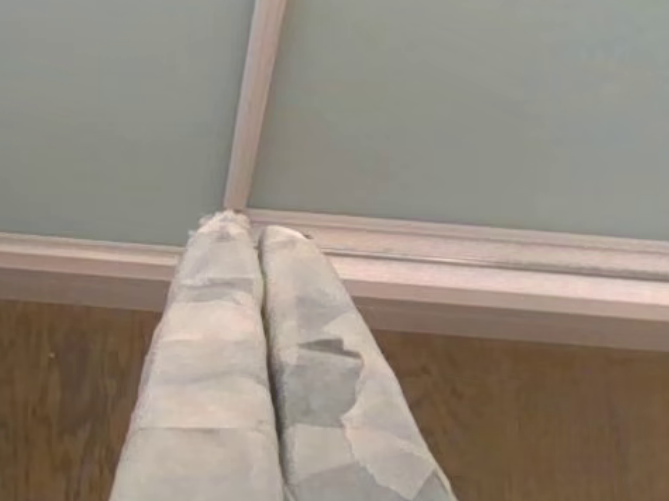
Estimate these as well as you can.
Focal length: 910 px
Input: I need to know: is the spot at <654, 64> nearer the camera than the spot at <385, 230> is? Return a boolean.
Output: true
Input: Distance of the spot at <319, 155> from the lens, in centimeters? A rough figure will do. Spell it out.
Output: sixty-four centimetres
Input: how much behind the spot at <597, 64> is the spot at <103, 373>
(in centimeters) A rough figure will do. Spell it out.
Output: twelve centimetres
Input: Range to the spot at <42, 111>, in centimeters? A rough figure will do. Spell it out.
Output: fifty-eight centimetres
Input: distance from the spot at <42, 111> to the spot at <319, 155>, in centimeters? A rough figure will do. Spell it out.
Output: nineteen centimetres
